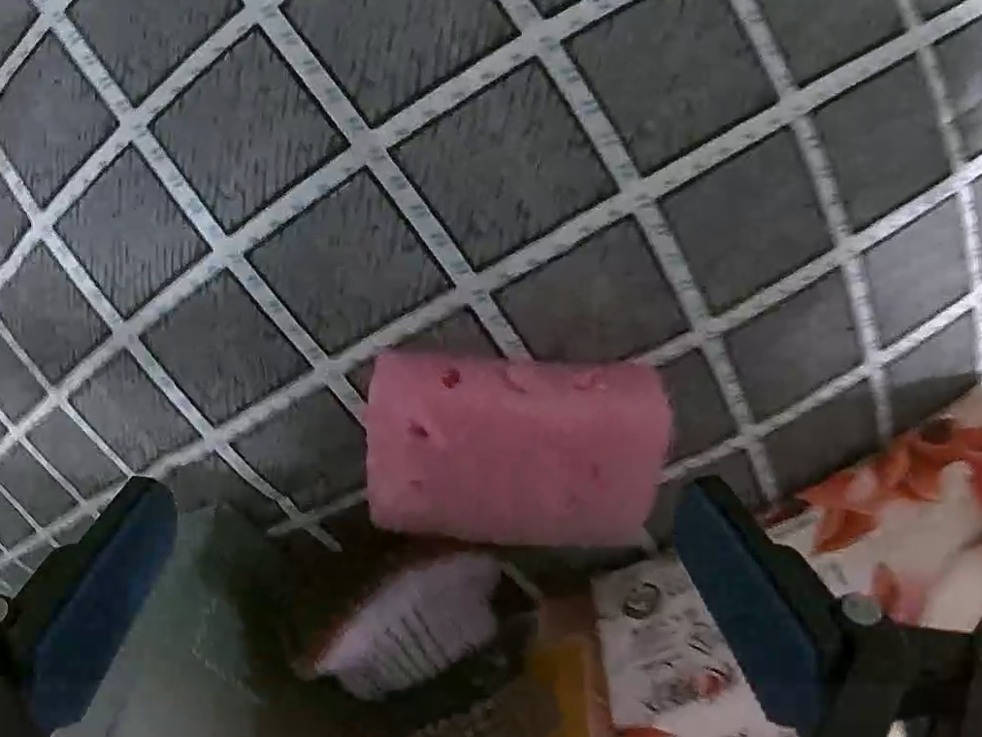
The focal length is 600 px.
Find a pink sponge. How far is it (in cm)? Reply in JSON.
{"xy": [517, 452], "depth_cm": 13.1}
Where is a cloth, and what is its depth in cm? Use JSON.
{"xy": [265, 88], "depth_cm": 12.0}
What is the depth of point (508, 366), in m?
0.137
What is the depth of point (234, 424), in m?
0.162
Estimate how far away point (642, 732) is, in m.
0.122
